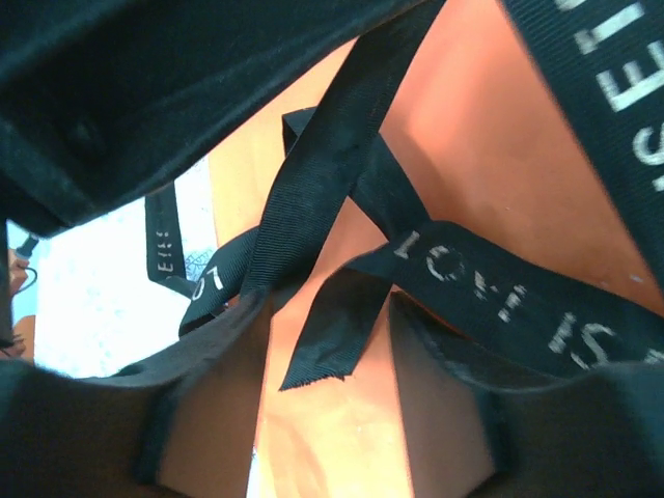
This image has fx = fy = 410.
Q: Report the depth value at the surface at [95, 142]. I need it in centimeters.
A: 6.4 cm.
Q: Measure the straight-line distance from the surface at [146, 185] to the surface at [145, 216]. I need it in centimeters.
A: 26.5 cm.
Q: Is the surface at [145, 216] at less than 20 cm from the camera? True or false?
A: False.
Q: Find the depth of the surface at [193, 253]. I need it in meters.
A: 0.268 m.
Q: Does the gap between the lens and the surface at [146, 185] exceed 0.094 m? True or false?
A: False.
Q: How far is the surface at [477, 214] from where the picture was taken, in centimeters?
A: 12.2 cm.
